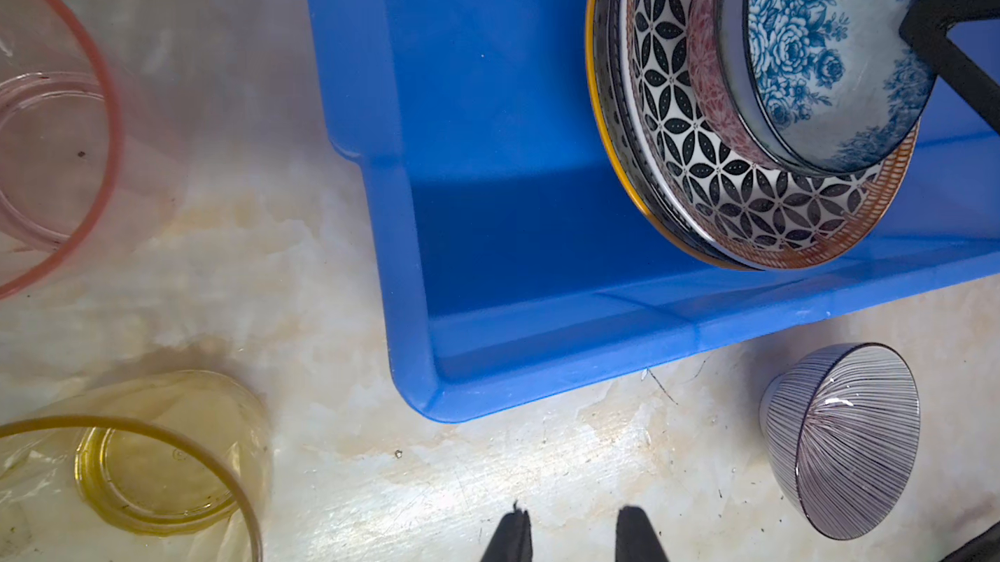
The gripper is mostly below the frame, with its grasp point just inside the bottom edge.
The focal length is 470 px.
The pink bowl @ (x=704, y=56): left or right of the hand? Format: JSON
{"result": "right"}
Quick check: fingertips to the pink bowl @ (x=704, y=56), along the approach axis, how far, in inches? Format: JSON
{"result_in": 6}
